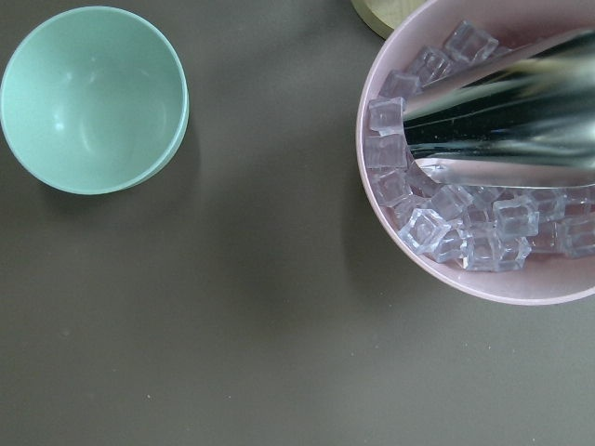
[request] the depth at point (380, 387)?
Options: 0.117 m | 0.585 m | 0.343 m | 0.200 m
[reply] 0.343 m
[request] i need the depth for point (55, 255)
Options: 0.154 m | 0.353 m | 0.233 m
[reply] 0.353 m
[request] Could you estimate how far point (166, 54) is from the camera?
Options: 1.472 m | 0.308 m | 0.141 m | 0.673 m
[reply] 0.308 m
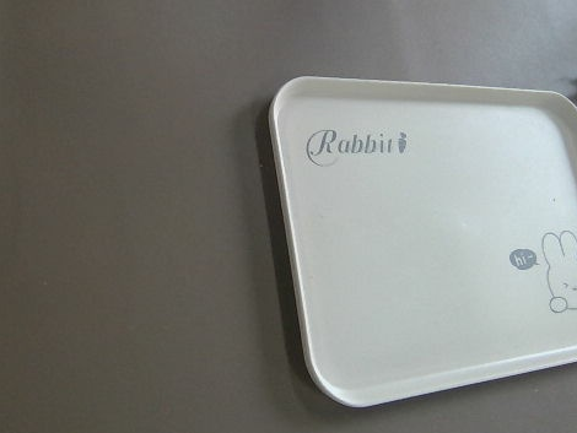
[request] the depth at point (459, 198)?
Options: 0.440 m | 0.289 m
[reply] 0.440 m
[request] i need the depth for point (111, 425)
Options: 0.186 m | 0.296 m
[reply] 0.296 m
[request] Could you estimate how far point (410, 413) is from the camera?
Options: 0.374 m | 0.207 m
[reply] 0.374 m
